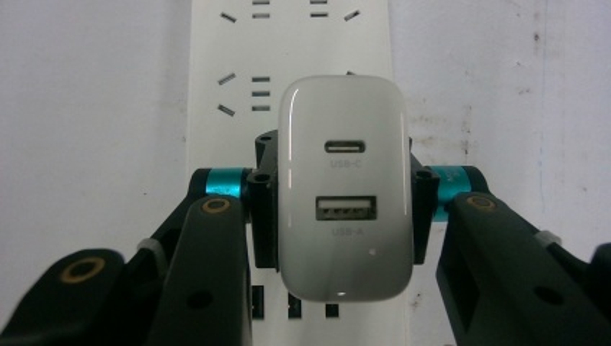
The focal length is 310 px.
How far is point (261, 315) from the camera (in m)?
0.117
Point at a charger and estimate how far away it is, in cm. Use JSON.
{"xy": [346, 188], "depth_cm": 8.1}
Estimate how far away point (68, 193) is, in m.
0.152
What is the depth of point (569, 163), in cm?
15.7
